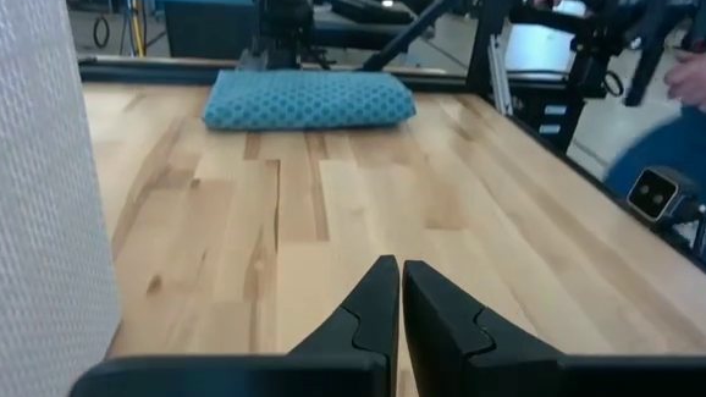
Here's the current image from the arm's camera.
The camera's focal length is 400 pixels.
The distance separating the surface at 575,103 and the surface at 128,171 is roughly 34.9 in.
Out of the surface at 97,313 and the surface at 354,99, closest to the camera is the surface at 97,313.
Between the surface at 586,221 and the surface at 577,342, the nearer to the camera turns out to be the surface at 577,342.
